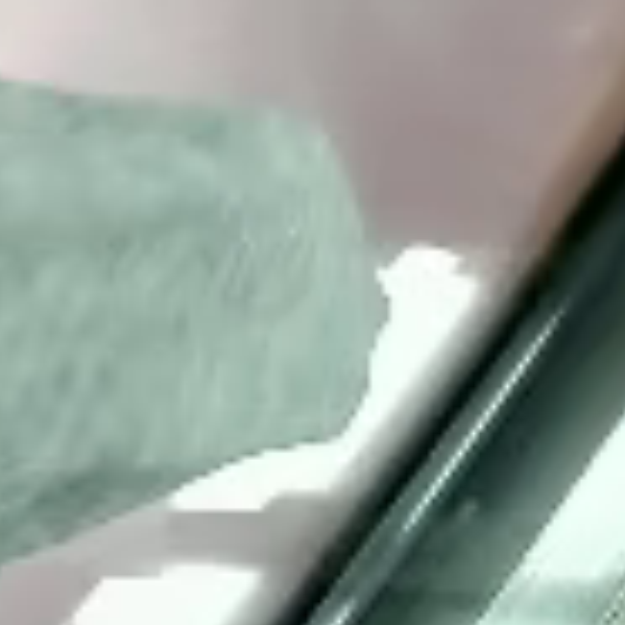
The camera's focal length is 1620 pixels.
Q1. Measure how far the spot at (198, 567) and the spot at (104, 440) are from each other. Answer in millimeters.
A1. roughly 47 mm

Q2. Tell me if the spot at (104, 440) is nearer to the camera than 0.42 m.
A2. yes

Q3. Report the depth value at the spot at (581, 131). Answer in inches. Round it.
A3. roughly 15 in

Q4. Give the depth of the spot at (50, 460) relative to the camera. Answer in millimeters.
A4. roughly 287 mm

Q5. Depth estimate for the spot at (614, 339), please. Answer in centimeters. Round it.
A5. roughly 38 cm

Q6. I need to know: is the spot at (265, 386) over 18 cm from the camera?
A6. yes

